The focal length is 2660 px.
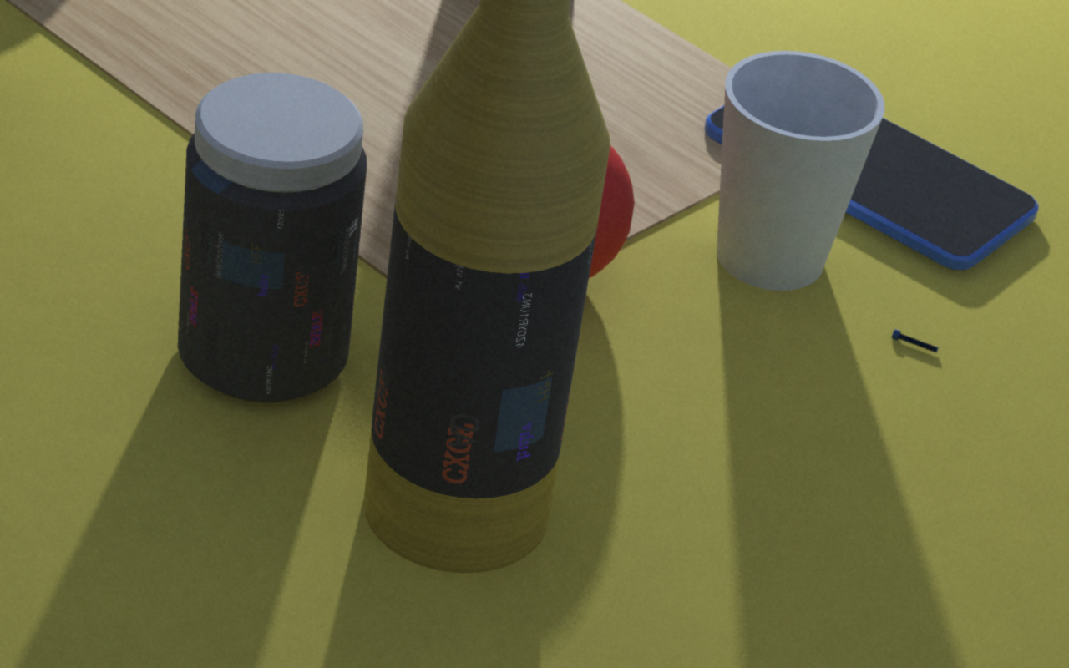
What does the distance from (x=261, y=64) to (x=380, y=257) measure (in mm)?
165

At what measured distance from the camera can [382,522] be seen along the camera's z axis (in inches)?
41.73

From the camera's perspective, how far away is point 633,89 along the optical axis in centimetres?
134.7

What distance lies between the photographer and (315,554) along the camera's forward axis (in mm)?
1055

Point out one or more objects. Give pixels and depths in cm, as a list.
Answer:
- bolt (913,341): 120.8 cm

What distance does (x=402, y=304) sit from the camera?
99.5 centimetres

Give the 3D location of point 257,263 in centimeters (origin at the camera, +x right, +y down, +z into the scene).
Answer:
(-11.2, -2.8, 107.2)

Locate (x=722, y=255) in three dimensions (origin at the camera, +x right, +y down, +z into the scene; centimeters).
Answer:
(8.8, -3.6, 123.7)

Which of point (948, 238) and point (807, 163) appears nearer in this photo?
point (807, 163)

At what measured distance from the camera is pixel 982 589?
1086 millimetres

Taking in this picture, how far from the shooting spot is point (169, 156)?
125.7 cm

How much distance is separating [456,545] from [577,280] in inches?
5.04

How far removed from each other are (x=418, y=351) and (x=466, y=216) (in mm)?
70

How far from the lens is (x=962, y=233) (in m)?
1.27

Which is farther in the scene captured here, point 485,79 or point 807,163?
point 807,163

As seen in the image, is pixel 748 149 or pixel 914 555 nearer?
pixel 914 555

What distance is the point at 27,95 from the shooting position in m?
1.28

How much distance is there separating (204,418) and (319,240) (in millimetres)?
98
